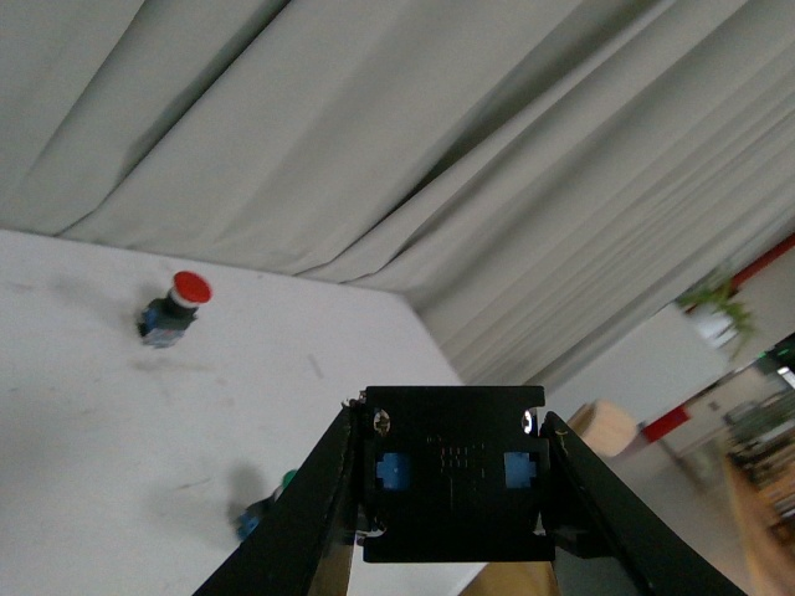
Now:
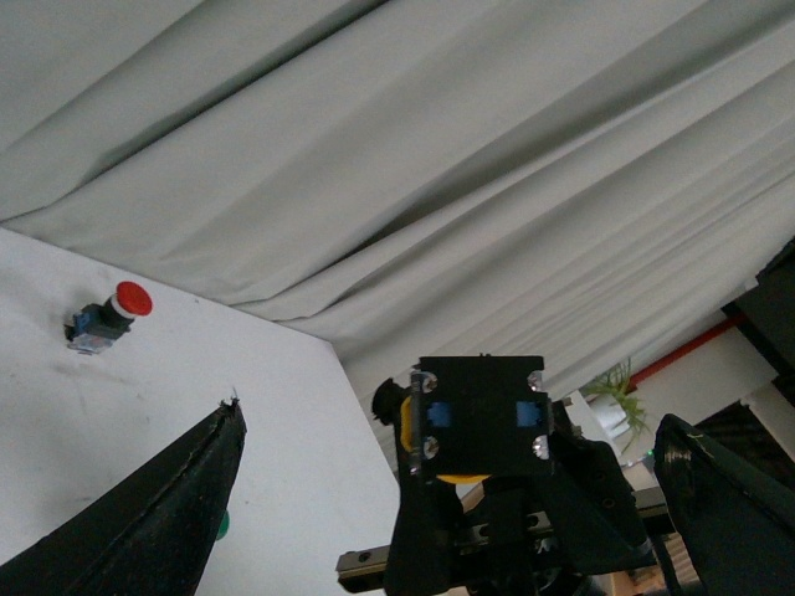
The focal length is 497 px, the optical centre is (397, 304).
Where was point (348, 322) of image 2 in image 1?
[415, 271]
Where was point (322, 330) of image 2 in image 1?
[391, 284]
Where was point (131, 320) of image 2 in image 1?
[194, 309]
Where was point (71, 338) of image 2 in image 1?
[144, 334]
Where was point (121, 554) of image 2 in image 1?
on the gripper
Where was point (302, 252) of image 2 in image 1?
[353, 209]
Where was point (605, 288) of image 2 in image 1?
[693, 188]
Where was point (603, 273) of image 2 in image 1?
[688, 171]
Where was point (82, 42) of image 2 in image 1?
[72, 29]
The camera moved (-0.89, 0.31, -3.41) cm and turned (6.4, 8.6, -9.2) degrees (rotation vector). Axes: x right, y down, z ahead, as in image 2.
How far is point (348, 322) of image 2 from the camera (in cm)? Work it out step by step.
Same point in image 1: (415, 271)
Lens distortion: small
With the camera's turn undone = (415, 271) rotated by (-6.4, -8.6, 9.2) degrees = (341, 324)
Shift in x = 341 - 348 = -7 px, too small to triangulate
Depth ≈ 95.3 cm
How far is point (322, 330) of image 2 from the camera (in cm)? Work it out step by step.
Same point in image 1: (391, 284)
Lens distortion: small
With the camera's turn undone = (391, 284) rotated by (-6.4, -8.6, 9.2) degrees = (315, 333)
Shift in x = 315 - 322 = -7 px, too small to triangulate
Depth ≈ 95.7 cm
